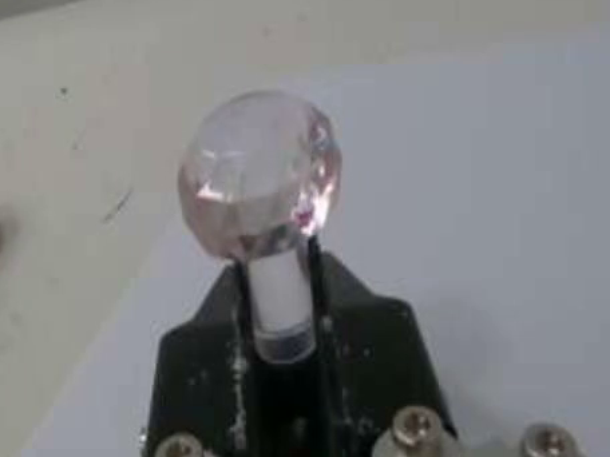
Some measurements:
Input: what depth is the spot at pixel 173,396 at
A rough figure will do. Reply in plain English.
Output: 10cm from the camera.
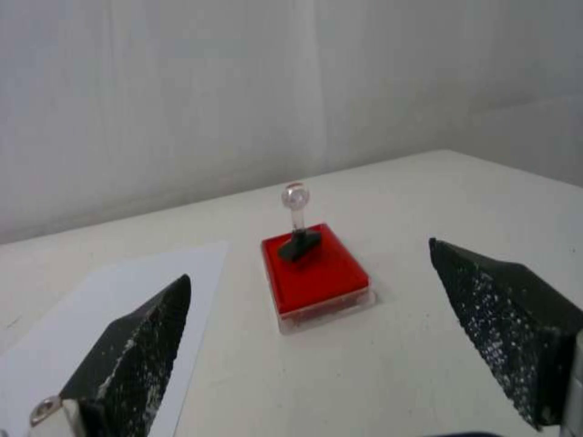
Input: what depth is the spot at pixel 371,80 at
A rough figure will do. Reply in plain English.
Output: 64cm from the camera.
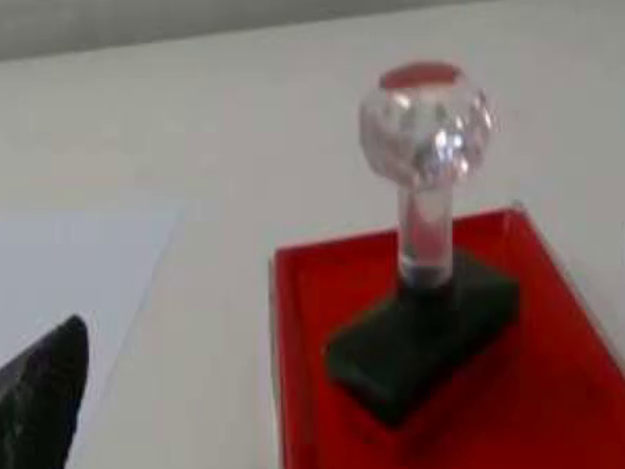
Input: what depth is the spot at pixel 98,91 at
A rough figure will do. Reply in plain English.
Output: 45cm from the camera.
